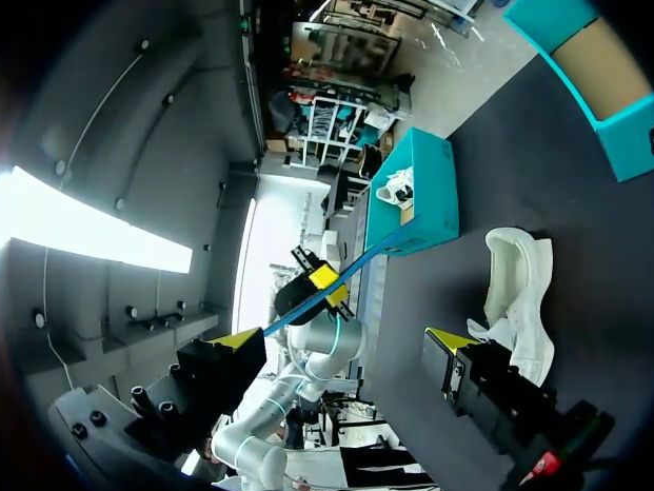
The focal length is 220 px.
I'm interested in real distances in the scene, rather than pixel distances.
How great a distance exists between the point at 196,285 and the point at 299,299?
4.766 metres

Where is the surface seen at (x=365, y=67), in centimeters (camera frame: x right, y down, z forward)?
(76.4, -397.2, 370.9)

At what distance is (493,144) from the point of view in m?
0.357

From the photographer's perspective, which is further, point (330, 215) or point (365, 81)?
point (330, 215)

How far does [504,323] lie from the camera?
0.186 metres

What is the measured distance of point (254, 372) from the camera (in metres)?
0.093

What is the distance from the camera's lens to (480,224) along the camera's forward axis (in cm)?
40.1

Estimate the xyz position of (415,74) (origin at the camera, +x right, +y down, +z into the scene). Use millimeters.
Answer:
(1298, -2690, 2473)

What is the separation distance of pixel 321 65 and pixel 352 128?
1.252 meters

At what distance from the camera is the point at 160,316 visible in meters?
2.746

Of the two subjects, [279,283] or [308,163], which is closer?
[279,283]

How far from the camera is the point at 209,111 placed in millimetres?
2959

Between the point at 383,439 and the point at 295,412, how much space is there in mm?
2919

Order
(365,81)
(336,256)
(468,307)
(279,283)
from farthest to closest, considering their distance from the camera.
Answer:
(365,81)
(336,256)
(279,283)
(468,307)

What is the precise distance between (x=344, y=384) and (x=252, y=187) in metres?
4.575

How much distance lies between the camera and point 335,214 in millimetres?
3962

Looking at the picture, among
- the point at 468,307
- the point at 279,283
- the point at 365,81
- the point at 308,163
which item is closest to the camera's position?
the point at 468,307

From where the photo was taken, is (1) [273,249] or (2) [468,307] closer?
(2) [468,307]

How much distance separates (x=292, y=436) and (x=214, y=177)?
486.9 centimetres

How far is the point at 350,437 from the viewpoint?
2.916m

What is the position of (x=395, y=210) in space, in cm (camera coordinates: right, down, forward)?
(27.4, -14.4, 85.4)

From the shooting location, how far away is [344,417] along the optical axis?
11.380 ft

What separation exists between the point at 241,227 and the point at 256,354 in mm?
5131
